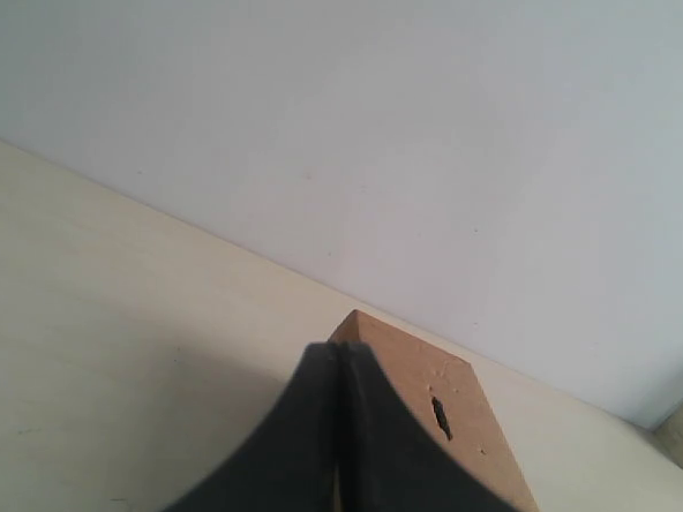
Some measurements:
- Please tell me the depth of the point at (x=519, y=257) as seen from the camera.
- 77 centimetres
- Please tell me the depth of the point at (x=263, y=227) as seen from the camera.
- 71 centimetres
- Please tell me the depth of the point at (x=398, y=292) as seen from the camera.
- 78 centimetres
- Please tell me the depth of the point at (x=673, y=458) as seen from the camera.
- 93 centimetres
- Please tell me the depth of the point at (x=91, y=360) as seen from the camera.
- 44 centimetres
